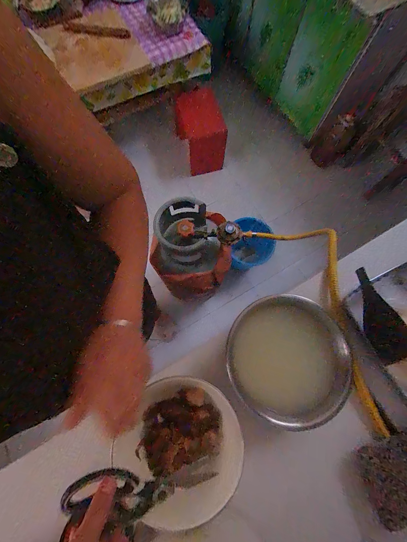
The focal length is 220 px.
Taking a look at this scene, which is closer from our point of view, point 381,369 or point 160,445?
point 160,445

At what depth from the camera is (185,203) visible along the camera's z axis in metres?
0.726

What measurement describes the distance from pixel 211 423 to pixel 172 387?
0.094m

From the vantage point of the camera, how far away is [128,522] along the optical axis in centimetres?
27.3

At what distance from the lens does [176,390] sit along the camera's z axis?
42.5 cm

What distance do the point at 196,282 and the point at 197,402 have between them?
18.25 inches

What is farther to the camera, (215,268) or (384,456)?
(215,268)

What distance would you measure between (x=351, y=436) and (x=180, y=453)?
318 millimetres

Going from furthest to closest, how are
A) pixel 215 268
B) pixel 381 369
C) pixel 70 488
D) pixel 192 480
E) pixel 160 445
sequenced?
pixel 215 268 > pixel 381 369 > pixel 160 445 > pixel 192 480 > pixel 70 488

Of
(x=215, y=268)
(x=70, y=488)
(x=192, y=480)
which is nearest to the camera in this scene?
(x=70, y=488)

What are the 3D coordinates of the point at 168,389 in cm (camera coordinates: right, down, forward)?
(-6.7, 22.6, 42.6)

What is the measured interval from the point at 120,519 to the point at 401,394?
0.499 meters

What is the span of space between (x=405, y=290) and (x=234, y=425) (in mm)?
430

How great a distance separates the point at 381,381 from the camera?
16.97 inches

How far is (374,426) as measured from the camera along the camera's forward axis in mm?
417

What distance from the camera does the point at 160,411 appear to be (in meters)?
0.414

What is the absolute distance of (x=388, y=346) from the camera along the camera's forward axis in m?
0.439

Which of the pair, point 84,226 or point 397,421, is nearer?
point 84,226

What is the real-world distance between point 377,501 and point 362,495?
2.0 centimetres

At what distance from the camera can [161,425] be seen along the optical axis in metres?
0.404

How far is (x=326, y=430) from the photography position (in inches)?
17.10

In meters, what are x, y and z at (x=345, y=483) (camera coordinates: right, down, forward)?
(0.260, 0.388, 0.408)

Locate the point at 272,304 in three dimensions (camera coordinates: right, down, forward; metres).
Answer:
(0.140, 0.068, 0.455)
